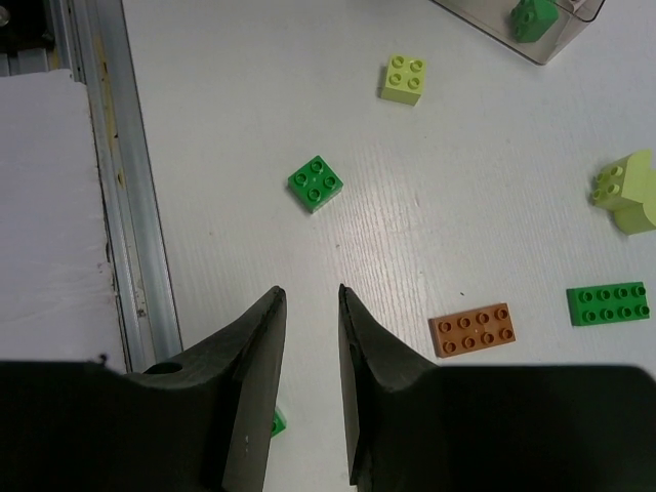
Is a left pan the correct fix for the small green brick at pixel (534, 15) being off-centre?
no

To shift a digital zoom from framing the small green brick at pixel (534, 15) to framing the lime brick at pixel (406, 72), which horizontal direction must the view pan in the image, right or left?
left

